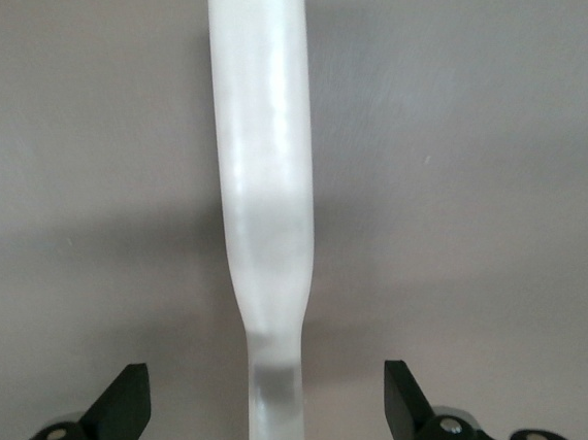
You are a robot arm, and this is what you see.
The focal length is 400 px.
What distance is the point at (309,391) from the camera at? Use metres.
approximately 0.229m
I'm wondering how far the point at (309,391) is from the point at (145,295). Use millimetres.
approximately 108mm
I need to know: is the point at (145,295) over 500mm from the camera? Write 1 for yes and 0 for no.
0
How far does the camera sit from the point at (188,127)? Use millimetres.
approximately 207mm
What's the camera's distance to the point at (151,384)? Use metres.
approximately 0.227m
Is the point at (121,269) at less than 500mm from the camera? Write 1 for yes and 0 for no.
1
